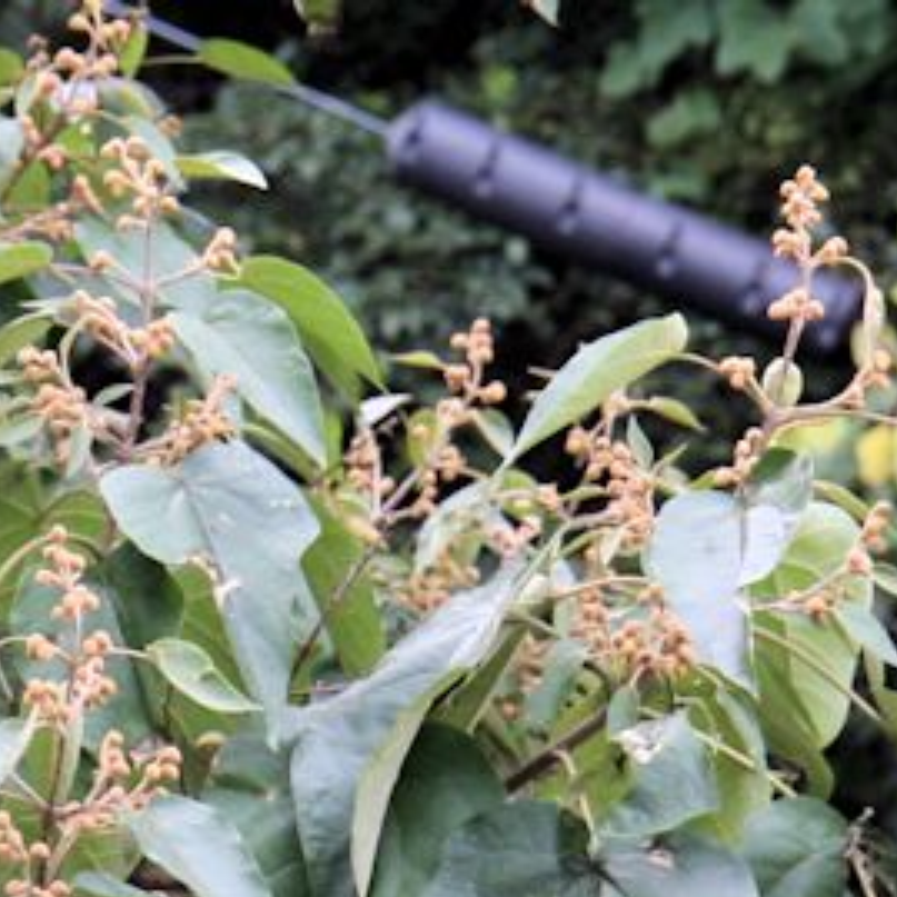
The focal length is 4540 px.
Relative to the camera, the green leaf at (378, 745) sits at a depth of 1.85 m.
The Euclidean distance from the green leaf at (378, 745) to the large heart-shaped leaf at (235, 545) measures 0.11 m.
